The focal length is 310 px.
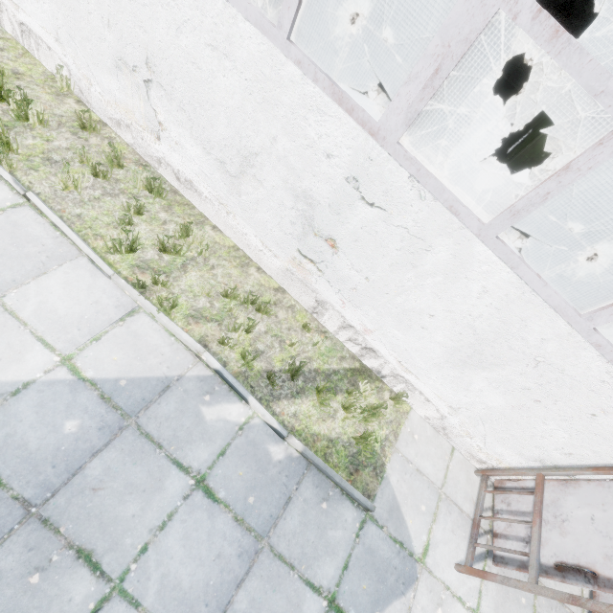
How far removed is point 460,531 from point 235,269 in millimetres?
5175

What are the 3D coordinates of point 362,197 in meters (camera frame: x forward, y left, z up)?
(3.39, -0.62, 1.20)

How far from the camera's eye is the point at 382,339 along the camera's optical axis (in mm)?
4555

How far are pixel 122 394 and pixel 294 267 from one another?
2749 mm

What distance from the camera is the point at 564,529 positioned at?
155 inches

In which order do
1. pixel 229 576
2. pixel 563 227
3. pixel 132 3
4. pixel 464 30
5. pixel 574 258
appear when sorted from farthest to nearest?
pixel 574 258 > pixel 563 227 > pixel 132 3 > pixel 229 576 > pixel 464 30

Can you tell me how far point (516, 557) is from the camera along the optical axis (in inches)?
165

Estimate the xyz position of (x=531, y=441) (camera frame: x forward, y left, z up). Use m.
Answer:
(4.17, -3.05, -1.83)

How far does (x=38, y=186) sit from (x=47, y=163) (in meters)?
0.45

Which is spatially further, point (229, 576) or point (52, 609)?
point (229, 576)

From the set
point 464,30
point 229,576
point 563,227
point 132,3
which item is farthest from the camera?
point 563,227

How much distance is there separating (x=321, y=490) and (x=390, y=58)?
32.1 feet

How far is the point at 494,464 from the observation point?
15.9ft

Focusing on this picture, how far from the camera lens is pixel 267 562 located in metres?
3.35

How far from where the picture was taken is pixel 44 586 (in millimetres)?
2605

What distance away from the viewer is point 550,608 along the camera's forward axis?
15.0 feet

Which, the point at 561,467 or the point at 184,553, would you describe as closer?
the point at 184,553

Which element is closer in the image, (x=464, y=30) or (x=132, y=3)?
(x=464, y=30)

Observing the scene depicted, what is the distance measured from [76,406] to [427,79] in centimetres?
455

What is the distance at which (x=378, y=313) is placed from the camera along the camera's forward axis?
4.29 meters

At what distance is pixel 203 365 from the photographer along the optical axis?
399 centimetres

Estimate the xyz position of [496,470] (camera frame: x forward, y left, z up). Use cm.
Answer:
(480, -298, -258)

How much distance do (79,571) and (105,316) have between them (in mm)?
2477
